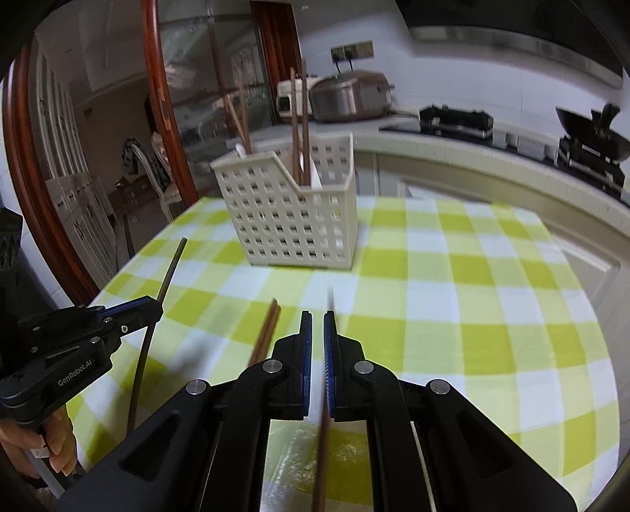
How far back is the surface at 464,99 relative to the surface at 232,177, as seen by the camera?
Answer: 448 millimeters
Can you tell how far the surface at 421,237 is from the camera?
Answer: 325 millimeters
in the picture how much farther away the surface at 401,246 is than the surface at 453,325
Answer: 111 millimeters
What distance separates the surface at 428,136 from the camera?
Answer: 474 millimeters
